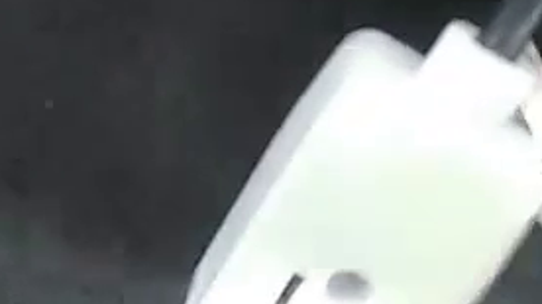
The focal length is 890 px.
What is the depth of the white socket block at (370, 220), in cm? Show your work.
Physical size ≈ 3.2 cm
Edges: (266, 154), (481, 292)
Apparent size = √((481 - 266)² + (292 - 154)²) = 255 px
Depth = focal length × physical size / apparent size = 890 × 3.2 / 255 = 11.2 cm
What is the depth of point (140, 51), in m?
0.120
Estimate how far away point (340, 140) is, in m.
0.105
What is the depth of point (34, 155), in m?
0.126
